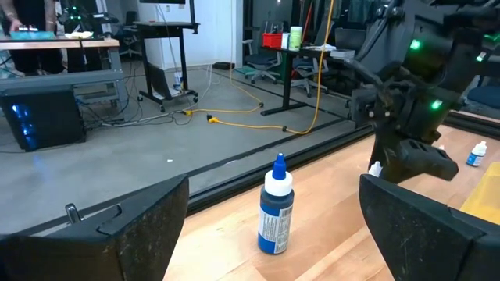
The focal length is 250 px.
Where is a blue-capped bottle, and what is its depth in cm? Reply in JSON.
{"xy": [276, 193], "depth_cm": 24.4}
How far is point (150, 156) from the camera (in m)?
2.036
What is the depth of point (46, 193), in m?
1.593
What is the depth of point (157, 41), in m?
3.161
